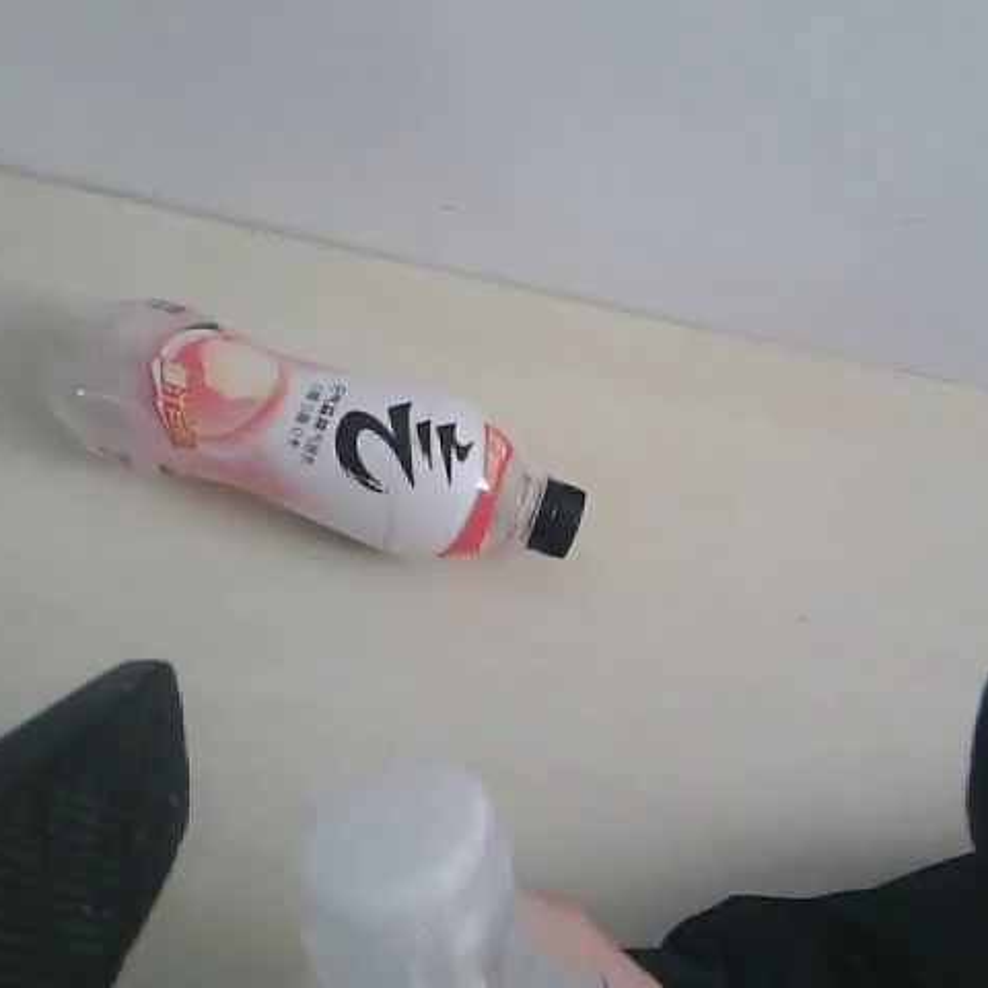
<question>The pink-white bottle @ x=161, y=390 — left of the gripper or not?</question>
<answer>Yes.</answer>
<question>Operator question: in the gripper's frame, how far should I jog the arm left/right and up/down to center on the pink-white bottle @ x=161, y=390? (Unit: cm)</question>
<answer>15.3 cm to the left, then 3.6 cm down.</answer>
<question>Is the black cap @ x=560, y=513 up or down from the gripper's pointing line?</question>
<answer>Down.</answer>
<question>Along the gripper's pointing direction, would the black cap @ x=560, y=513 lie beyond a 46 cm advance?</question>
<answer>No.</answer>
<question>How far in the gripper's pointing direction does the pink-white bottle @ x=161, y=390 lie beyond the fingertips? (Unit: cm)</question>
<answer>26.5 cm.</answer>
